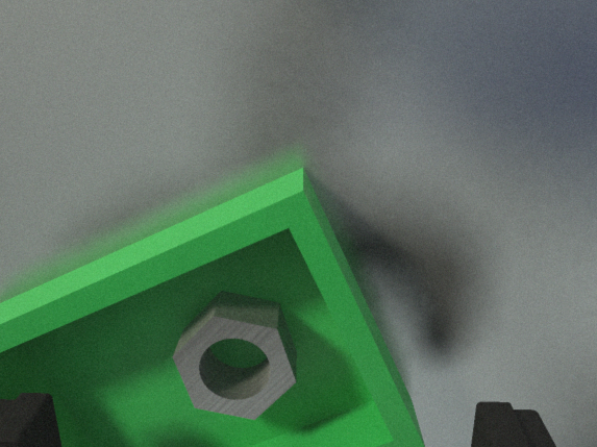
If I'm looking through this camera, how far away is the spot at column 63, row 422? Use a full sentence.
The distance between the lens and the spot at column 63, row 422 is 15.0 cm.

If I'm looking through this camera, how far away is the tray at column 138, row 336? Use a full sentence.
The distance between the lens and the tray at column 138, row 336 is 14.6 cm.

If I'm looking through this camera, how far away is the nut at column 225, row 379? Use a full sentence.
The distance between the lens and the nut at column 225, row 379 is 14.2 cm.

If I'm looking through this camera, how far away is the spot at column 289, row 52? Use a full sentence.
The distance between the lens and the spot at column 289, row 52 is 12.6 cm.

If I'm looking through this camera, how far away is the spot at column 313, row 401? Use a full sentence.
The distance between the lens and the spot at column 313, row 401 is 15.2 cm.

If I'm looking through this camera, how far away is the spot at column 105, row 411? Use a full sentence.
The distance between the lens and the spot at column 105, row 411 is 15.3 cm.

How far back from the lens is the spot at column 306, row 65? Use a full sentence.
Seen from the camera, the spot at column 306, row 65 lies at a depth of 12.7 cm.

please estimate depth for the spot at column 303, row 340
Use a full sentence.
Seen from the camera, the spot at column 303, row 340 lies at a depth of 14.6 cm.

